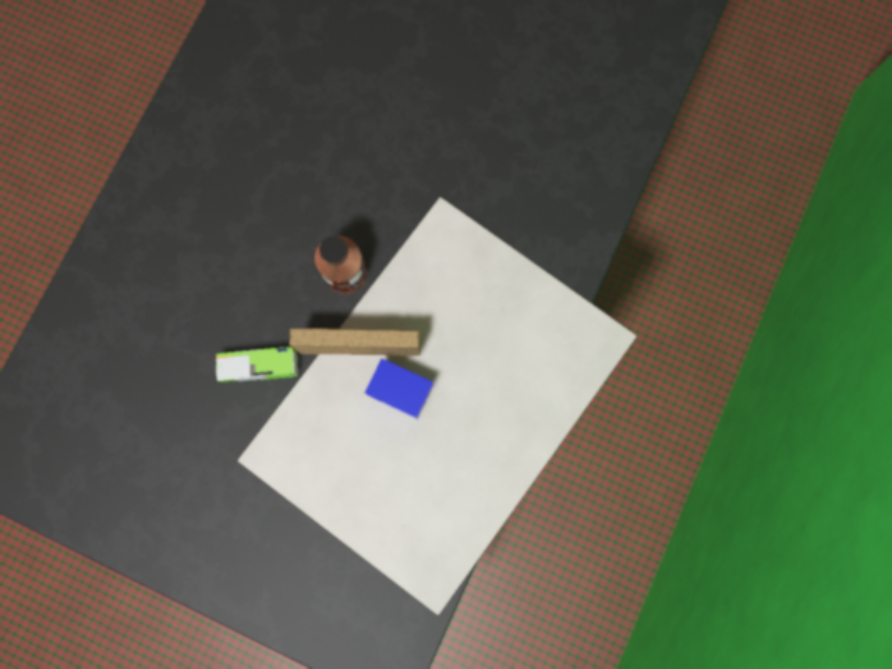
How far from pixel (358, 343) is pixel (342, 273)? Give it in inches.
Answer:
3.1 in.
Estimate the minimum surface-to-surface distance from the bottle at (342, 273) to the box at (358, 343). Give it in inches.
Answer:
2.2 in.
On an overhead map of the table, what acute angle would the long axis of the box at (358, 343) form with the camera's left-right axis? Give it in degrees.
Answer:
1°.
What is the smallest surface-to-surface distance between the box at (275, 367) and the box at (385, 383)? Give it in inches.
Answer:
3.3 in.
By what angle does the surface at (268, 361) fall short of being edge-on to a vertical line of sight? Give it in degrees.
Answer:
90°.
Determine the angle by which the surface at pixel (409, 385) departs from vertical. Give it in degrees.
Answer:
90°.
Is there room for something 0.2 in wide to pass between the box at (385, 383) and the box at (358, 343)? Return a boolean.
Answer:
True
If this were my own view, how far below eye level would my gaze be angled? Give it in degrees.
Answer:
81°.
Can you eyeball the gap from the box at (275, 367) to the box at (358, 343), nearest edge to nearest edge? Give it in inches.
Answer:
0.2 in.
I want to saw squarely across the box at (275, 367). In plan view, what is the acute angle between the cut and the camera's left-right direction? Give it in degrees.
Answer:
87°.
